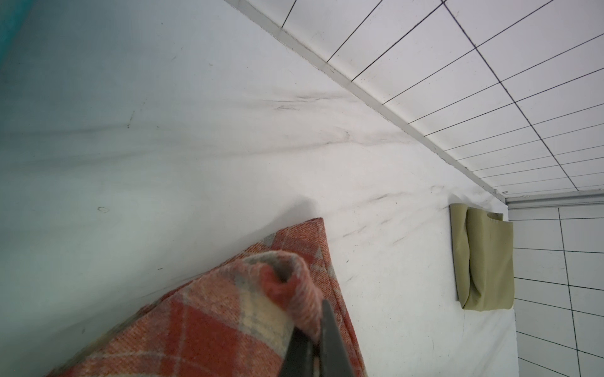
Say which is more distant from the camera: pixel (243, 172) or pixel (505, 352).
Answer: Pixel (505, 352).
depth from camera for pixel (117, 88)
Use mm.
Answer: 173 mm.
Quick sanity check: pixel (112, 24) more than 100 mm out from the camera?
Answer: Yes.
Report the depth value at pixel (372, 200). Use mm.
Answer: 315 mm.
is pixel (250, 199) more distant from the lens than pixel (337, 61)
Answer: No.
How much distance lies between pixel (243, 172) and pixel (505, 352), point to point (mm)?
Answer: 691 mm.
